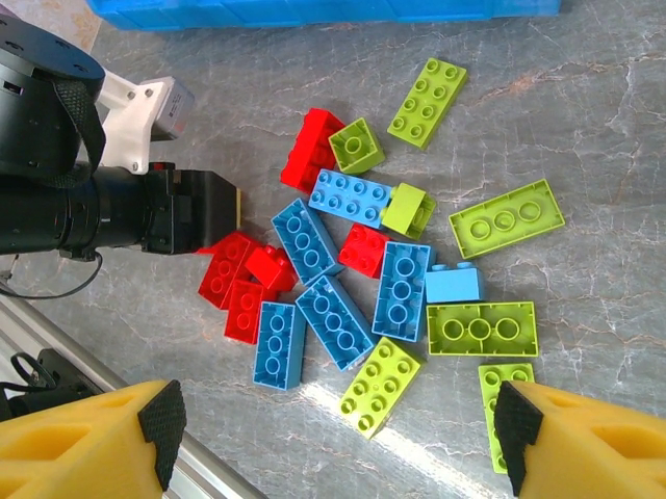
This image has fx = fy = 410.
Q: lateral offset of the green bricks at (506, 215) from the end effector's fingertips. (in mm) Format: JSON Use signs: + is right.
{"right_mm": 110}

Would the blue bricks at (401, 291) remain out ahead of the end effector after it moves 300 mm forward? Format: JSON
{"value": false}

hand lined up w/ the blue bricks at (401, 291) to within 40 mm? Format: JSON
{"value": false}

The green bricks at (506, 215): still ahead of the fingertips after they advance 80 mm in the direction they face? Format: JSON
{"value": true}

